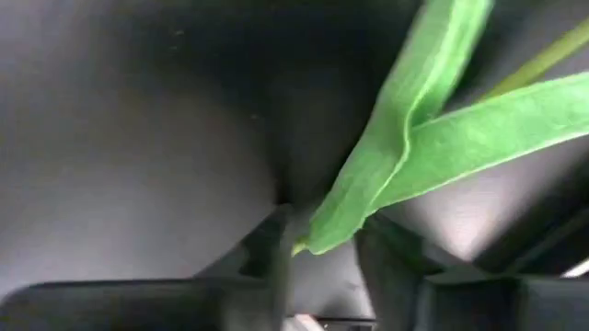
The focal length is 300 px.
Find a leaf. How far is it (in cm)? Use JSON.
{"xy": [535, 118], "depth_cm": 7.2}
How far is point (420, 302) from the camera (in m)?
0.062
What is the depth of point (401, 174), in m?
0.081
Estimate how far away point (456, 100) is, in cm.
8.1
